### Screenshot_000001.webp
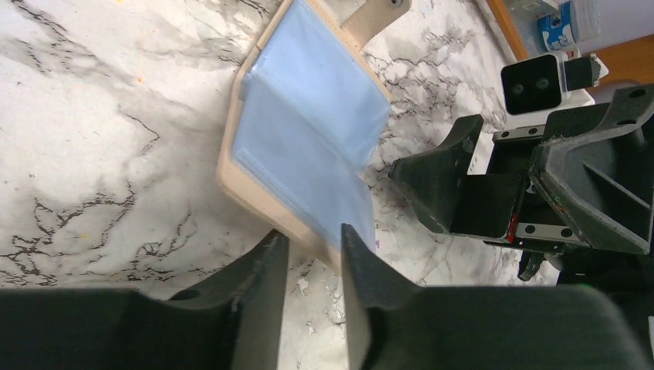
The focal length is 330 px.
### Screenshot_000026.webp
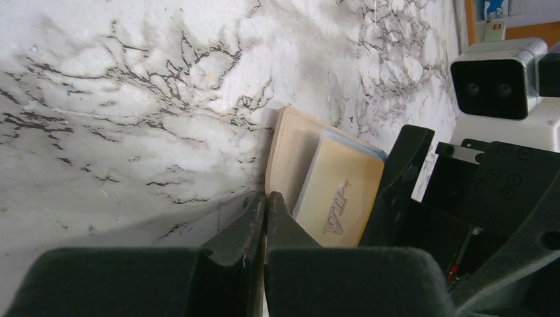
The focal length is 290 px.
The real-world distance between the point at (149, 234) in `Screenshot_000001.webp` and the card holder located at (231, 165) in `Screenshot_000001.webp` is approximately 50 mm.
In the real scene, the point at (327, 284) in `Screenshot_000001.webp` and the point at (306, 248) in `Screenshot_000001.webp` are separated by 67 mm, point to point.
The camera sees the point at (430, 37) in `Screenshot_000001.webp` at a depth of 312 mm.
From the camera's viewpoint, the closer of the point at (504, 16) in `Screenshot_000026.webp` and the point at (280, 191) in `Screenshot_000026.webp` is the point at (280, 191) in `Screenshot_000026.webp`.
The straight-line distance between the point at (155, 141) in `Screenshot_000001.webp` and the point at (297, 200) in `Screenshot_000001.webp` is 65 mm.
